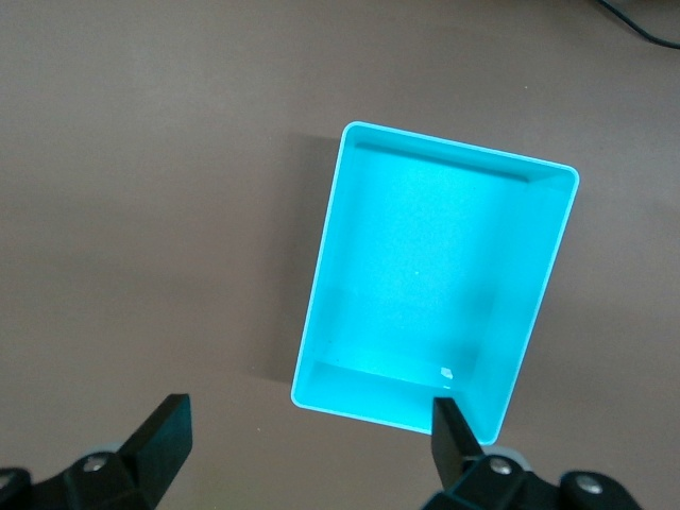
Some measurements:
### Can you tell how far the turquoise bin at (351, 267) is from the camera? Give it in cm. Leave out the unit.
54.0

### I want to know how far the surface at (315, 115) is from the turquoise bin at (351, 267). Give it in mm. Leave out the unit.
197

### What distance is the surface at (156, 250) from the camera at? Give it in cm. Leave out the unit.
55.0

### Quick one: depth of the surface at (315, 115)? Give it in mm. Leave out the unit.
507

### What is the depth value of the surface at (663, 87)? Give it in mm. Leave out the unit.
480

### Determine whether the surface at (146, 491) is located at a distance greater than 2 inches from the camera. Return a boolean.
true

